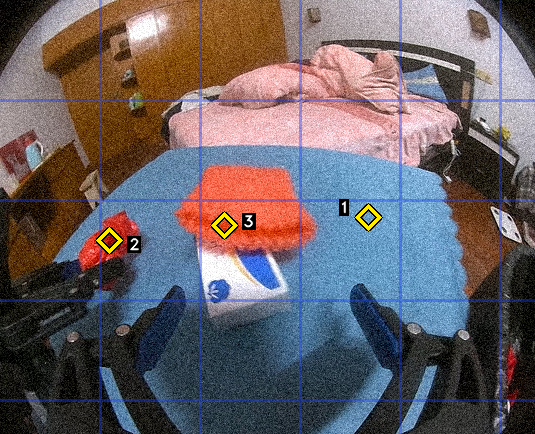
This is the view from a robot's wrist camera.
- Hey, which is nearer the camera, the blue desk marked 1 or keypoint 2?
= keypoint 2
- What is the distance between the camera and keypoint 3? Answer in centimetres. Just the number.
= 12.8
